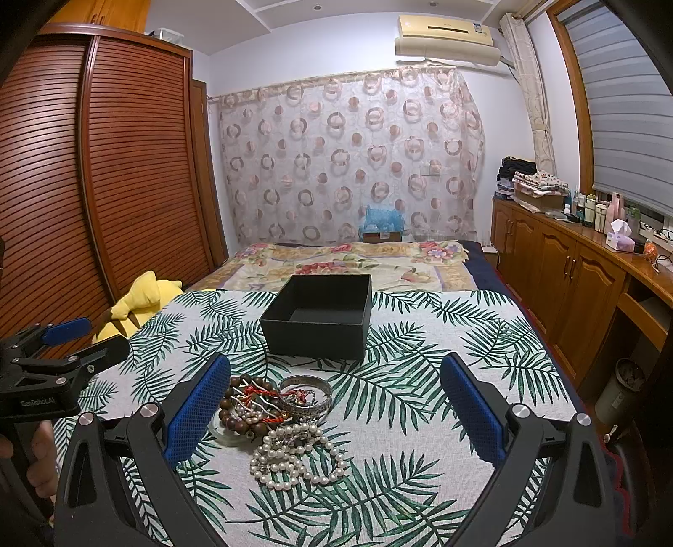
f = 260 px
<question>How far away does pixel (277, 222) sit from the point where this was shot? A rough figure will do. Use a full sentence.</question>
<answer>The scene depth at pixel (277, 222) is 2.3m.</answer>
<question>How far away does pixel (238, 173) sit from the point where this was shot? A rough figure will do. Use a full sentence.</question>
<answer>The scene depth at pixel (238, 173) is 2.1m.</answer>
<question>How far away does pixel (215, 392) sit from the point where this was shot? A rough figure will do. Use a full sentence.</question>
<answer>The scene depth at pixel (215, 392) is 0.1m.</answer>
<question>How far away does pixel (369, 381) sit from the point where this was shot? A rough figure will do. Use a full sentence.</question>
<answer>The scene depth at pixel (369, 381) is 0.3m.</answer>
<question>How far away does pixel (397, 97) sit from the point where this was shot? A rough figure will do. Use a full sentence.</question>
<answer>The scene depth at pixel (397, 97) is 1.6m.</answer>
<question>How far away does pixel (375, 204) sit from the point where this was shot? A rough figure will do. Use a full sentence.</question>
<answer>The scene depth at pixel (375, 204) is 2.1m.</answer>
